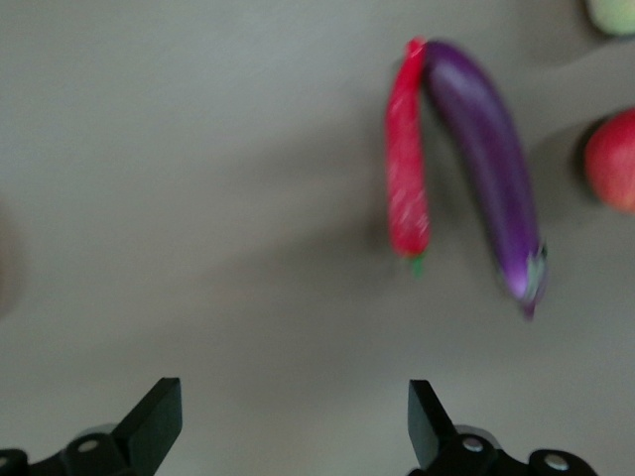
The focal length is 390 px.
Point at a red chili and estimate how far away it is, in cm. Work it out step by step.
Location: (409, 222)
Edges: (405, 58), (409, 257)
Size in pixels = √((409 - 405)² + (257 - 58)²) = 199 px
Actual size ≈ 14.8 cm
Distance from the camera = focal length × actual size / size in pixels = 390 × 14.8 / 199 = 29.0 cm
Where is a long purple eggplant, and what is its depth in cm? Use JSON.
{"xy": [466, 98], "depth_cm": 25.2}
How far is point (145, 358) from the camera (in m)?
0.377
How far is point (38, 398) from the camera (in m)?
0.397
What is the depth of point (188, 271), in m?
0.342
